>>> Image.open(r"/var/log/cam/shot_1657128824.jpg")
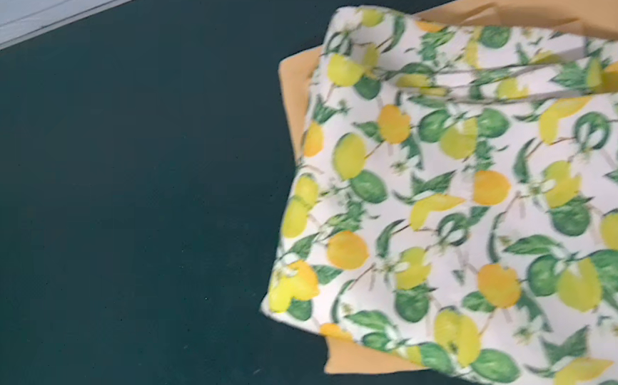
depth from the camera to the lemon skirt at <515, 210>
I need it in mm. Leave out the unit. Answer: 272
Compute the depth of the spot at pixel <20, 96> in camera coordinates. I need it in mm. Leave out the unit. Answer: 480
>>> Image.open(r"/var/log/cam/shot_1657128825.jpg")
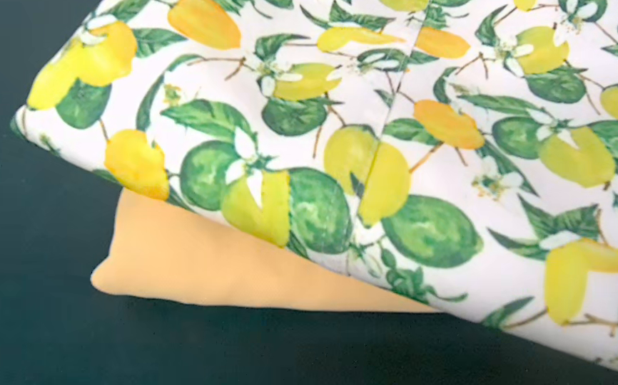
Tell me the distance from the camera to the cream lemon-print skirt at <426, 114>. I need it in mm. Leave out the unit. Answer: 151
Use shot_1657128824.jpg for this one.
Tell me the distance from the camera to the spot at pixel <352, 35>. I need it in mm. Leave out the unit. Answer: 316
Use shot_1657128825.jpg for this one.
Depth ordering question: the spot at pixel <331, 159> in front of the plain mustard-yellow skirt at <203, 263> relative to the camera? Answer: yes
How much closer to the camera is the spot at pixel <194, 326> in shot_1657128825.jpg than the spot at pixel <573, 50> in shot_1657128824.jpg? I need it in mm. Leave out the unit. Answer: 117
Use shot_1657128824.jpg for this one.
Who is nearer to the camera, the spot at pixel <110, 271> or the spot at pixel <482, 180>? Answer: spot at pixel <482, 180>
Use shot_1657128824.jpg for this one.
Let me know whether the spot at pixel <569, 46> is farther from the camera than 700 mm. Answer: no
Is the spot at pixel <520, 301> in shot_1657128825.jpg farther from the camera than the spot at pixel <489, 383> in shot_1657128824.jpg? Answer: no
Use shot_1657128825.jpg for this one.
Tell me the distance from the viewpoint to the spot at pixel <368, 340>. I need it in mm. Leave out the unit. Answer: 162
